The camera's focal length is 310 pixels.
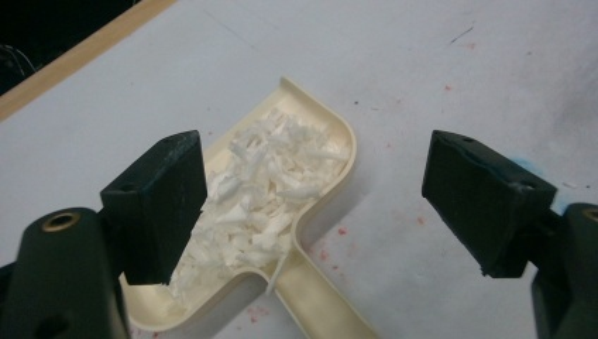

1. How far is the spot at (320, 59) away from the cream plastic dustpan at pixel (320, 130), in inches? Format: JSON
{"answer_in": 3.1}
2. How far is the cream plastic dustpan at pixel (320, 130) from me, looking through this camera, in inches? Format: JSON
{"answer_in": 8.3}
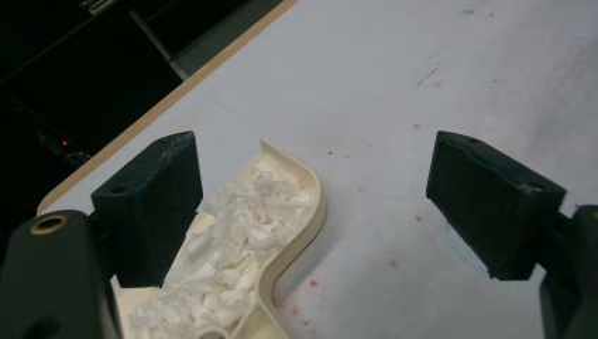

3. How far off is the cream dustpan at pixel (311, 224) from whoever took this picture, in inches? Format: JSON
{"answer_in": 7.0}
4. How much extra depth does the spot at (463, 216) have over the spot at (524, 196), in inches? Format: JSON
{"answer_in": 0.8}
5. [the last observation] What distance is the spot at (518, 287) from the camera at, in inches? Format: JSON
{"answer_in": 5.2}
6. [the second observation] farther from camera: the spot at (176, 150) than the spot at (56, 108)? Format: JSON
{"answer": false}
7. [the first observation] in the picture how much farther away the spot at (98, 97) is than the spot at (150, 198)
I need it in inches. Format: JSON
{"answer_in": 9.4}
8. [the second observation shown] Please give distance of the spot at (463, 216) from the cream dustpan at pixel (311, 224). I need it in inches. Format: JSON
{"answer_in": 4.0}
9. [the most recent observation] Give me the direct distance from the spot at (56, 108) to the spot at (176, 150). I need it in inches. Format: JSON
{"answer_in": 78.1}
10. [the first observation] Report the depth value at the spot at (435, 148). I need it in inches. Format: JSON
{"answer_in": 3.9}
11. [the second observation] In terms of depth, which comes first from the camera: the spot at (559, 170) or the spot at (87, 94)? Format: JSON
{"answer": "spot at (559, 170)"}
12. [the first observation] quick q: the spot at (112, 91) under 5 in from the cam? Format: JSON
{"answer": false}
